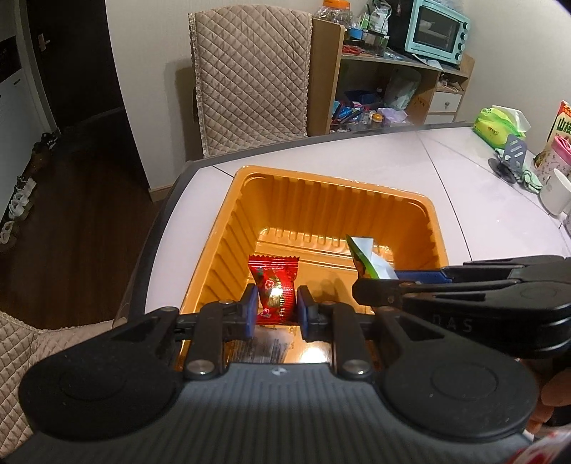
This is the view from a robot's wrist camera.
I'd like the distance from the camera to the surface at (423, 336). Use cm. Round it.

7 cm.

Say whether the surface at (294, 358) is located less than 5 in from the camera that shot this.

No.

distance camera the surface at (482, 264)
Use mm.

148 mm.

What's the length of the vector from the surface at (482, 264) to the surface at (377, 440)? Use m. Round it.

0.17 m.

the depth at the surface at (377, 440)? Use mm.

35 mm.

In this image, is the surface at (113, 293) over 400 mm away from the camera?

Yes.

